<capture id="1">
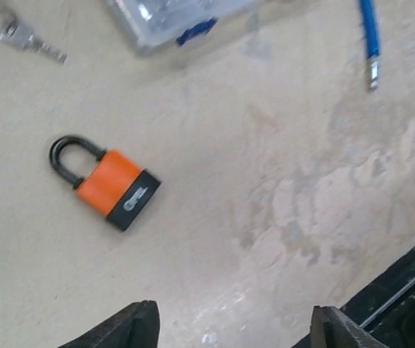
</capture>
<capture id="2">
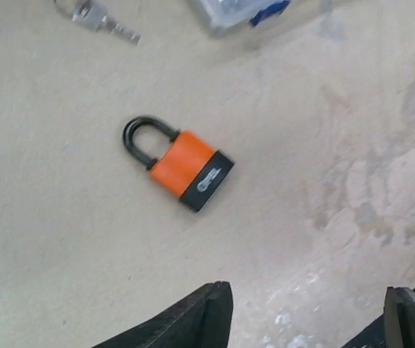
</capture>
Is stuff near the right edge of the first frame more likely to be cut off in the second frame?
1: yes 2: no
1: yes

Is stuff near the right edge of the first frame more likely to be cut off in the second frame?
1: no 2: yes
2: yes

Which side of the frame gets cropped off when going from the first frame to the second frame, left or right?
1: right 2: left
1: right

